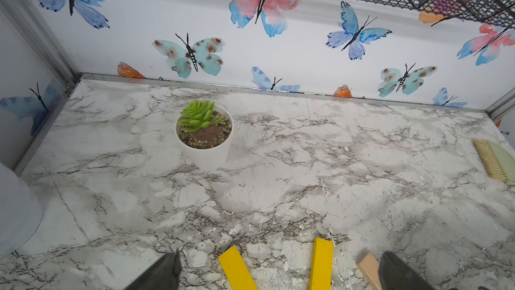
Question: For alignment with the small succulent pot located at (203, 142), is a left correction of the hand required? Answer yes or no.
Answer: Yes.

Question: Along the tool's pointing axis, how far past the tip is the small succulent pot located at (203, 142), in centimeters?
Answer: Approx. 23.0 centimeters.

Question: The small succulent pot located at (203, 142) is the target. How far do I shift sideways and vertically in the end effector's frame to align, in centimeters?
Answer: 11.3 centimeters to the left / 5.9 centimeters down.

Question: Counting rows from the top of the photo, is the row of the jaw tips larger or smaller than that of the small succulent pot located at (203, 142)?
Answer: Larger.

